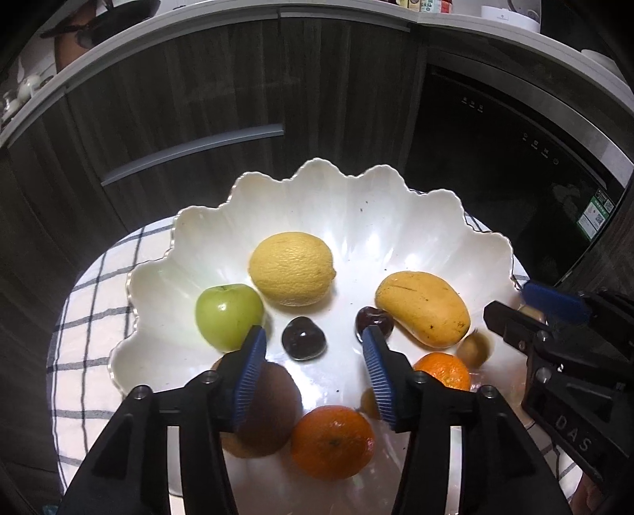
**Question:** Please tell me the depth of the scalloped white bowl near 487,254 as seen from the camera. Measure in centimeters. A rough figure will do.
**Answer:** 16 cm

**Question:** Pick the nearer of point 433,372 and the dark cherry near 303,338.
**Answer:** point 433,372

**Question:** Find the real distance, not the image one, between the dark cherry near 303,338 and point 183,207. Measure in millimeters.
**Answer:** 711 mm

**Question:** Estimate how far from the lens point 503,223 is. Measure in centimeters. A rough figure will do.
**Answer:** 42 cm

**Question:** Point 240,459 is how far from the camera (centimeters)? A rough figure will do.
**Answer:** 13 cm

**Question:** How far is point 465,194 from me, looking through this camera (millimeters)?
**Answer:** 522 mm

